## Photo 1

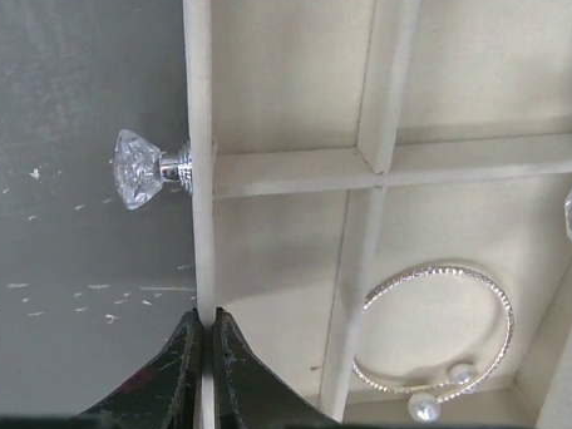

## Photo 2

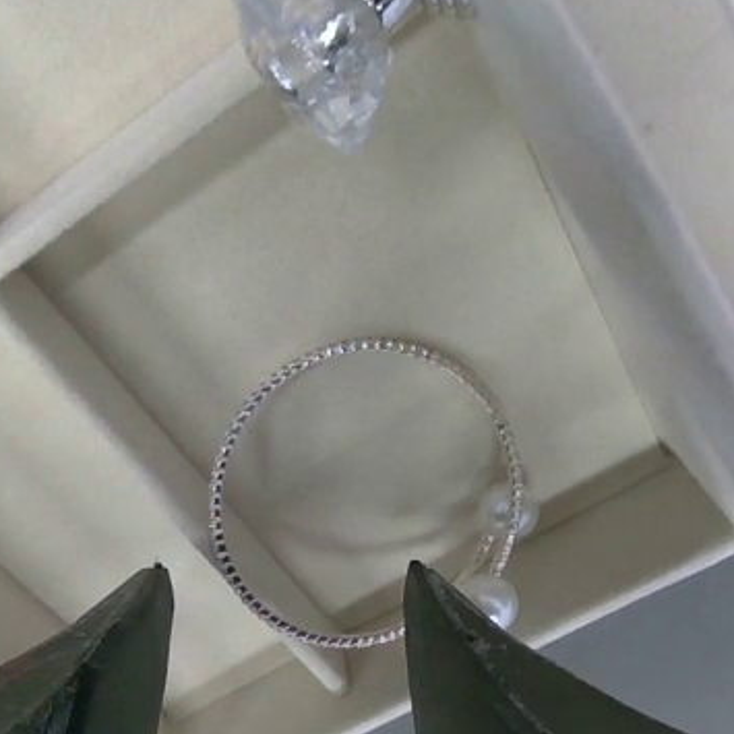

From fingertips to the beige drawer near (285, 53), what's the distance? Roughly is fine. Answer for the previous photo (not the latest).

Something like 3 in.

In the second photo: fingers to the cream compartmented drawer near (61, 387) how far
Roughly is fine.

2 in away.

